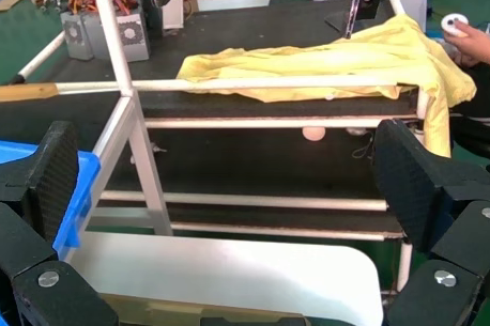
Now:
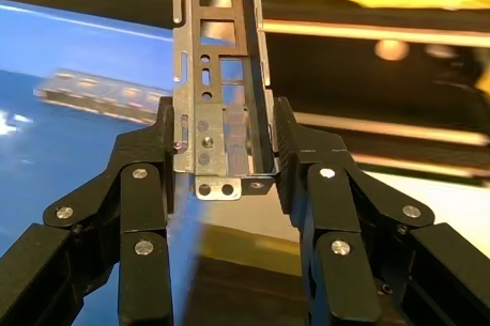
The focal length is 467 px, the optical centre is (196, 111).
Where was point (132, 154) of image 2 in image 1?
moved
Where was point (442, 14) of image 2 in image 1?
[324, 103]
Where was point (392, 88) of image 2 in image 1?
[314, 165]
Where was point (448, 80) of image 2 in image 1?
[364, 154]
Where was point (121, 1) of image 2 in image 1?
[37, 121]
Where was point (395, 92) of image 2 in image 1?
[316, 168]
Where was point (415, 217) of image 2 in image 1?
on the gripper
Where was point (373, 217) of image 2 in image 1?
on the gripper
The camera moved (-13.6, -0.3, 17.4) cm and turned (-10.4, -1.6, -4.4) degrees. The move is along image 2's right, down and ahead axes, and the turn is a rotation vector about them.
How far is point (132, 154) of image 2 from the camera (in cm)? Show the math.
Match in image 1: it moved, so can't triangulate
Estimated depth ≈ 13.0 cm
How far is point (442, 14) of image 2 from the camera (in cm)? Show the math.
Match in image 1: (324, 103)
Lens distortion: small
Corrected for the turn = (324, 103) rotated by (10.4, 1.6, 4.4) degrees = (344, 27)
Parallax in x = 344 - 442 = -98 px
Pixels from centre = 344 - 196 = 148 px
Depth = (focal length · move right - pixels from centre · move ahead) / parallax = (467 · (-13.6) - 148 · 17.4) / (-98) = (-6351.2 - 2575.2) / (-98) = -8926.4 / (-98) = 91.1 cm
